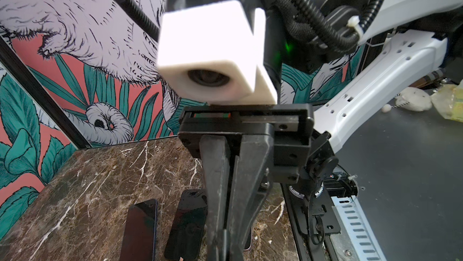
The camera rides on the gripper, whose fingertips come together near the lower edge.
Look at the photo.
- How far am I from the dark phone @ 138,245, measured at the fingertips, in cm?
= 35.7
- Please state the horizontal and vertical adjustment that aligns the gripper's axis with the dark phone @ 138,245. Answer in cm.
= left by 17.8, down by 24.4
